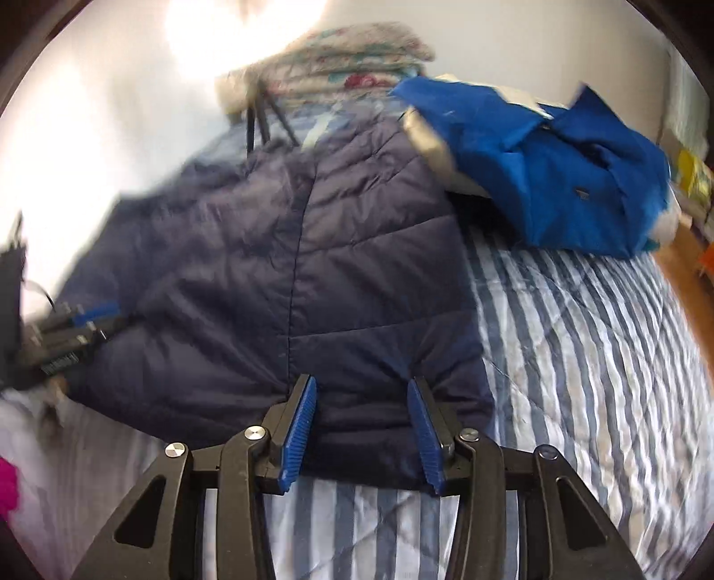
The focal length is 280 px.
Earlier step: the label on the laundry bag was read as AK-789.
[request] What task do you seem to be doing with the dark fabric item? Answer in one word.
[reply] Folding
[request] Give the depth of the blue-and-white striped cover seen at <580, 357> relative to the camera.
[reply] 0.146 meters.
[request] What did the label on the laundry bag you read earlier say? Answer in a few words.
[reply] It said AK-789.
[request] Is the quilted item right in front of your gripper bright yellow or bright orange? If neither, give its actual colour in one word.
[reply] Navy
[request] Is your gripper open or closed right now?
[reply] My gripper is open.
